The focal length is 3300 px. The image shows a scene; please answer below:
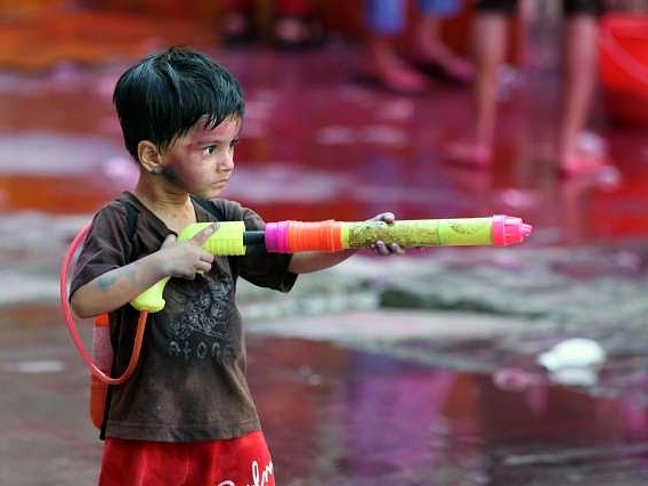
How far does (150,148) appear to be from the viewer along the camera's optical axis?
6.25m

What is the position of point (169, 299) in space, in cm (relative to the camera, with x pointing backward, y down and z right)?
(-623, 11, -29)

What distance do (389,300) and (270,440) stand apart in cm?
340

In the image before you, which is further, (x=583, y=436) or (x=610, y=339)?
(x=610, y=339)

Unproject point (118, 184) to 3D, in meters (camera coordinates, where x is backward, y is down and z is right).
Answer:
(-16.83, -0.30, -1.05)

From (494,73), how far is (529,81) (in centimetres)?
745

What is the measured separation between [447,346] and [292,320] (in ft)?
2.75

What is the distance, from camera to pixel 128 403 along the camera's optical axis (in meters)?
6.27

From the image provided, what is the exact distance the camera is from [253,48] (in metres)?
27.5

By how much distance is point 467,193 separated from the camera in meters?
16.8

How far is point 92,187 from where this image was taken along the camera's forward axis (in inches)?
655

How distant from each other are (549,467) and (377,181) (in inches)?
338

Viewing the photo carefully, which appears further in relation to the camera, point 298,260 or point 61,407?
point 61,407

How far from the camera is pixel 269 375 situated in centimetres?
1056

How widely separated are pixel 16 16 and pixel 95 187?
1294 cm

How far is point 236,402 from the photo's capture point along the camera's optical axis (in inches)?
250

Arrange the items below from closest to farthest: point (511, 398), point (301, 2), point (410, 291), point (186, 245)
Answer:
1. point (186, 245)
2. point (511, 398)
3. point (410, 291)
4. point (301, 2)

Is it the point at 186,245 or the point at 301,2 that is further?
the point at 301,2

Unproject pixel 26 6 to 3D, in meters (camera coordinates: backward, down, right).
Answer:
(-29.72, -2.13, -2.67)

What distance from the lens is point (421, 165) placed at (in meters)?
18.4

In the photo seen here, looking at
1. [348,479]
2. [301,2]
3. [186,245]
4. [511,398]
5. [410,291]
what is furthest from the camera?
[301,2]

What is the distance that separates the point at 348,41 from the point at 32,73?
4.55m

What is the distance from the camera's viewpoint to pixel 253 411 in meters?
6.43
